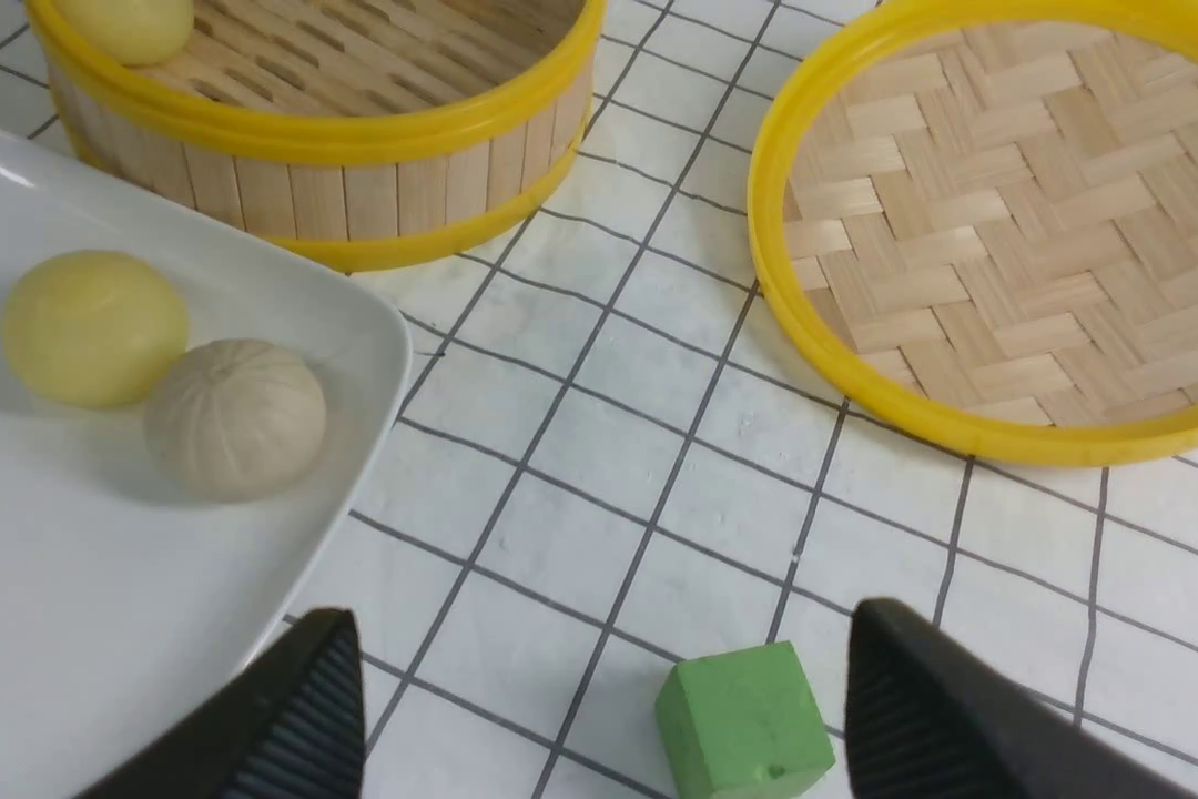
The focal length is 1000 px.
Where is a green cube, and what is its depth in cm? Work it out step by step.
Location: (734, 708)
Edges: (665, 746), (819, 711)
Span in pixels = √((819 - 665)² + (746 - 711)²) = 158 px
Real span ≈ 4.4 cm
Distance from the camera = focal length × real span / span in pixels = 1000 × 4.4 / 158 = 27.8 cm
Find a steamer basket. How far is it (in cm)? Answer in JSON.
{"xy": [359, 125], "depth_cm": 33.7}
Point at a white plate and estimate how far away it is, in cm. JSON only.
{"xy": [54, 597], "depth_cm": 29.7}
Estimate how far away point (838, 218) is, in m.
0.403
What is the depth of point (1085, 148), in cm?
41.2
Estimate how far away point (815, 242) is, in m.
0.401
